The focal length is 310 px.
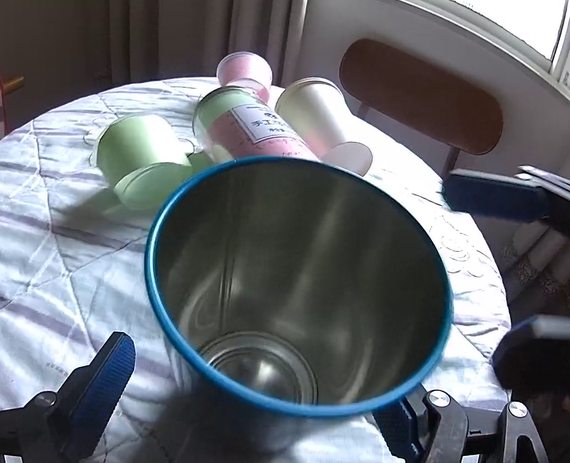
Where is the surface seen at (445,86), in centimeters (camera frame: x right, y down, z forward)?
(41.3, -36.1, 63.8)

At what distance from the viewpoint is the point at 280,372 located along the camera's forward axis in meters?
0.131

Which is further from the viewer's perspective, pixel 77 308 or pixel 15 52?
pixel 15 52

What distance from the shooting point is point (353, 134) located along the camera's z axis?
0.237m

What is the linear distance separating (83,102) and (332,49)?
683 mm

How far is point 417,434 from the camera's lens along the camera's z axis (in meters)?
0.064

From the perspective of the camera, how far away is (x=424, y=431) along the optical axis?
0.064 meters

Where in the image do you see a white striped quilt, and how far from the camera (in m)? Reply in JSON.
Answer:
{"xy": [11, 243], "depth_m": 0.153}

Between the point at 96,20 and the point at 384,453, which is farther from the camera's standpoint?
the point at 96,20

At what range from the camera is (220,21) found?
28.82 inches

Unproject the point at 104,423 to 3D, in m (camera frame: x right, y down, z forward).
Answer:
(-0.053, 0.059, 0.069)

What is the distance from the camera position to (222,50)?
799 mm

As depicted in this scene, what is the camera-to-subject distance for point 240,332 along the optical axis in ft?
0.451

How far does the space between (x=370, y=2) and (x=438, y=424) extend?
89.8 centimetres

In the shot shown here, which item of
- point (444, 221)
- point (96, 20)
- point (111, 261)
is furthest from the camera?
point (96, 20)

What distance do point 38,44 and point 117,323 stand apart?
4.211 feet

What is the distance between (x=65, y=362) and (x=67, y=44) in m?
1.364

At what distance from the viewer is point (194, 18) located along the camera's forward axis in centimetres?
77.2

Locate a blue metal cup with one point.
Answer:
(297,288)
